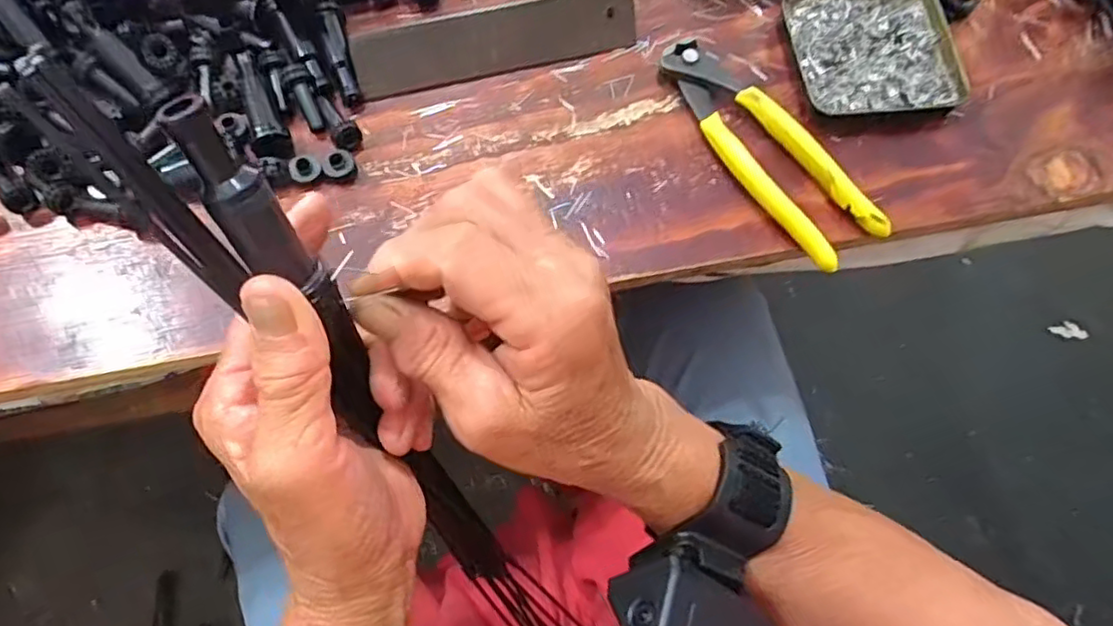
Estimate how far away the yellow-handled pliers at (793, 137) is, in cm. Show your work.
Edge pixels: (694, 39), (878, 238)
Real span across the view ≈ 16.0 cm
Apparent span = √((878 − 694)² + (238 − 39)²) = 271 px
Focal length ≈ 630 px
Depth = focal length × real span / apparent span = 630 × 16.0 / 271 = 37.2 cm
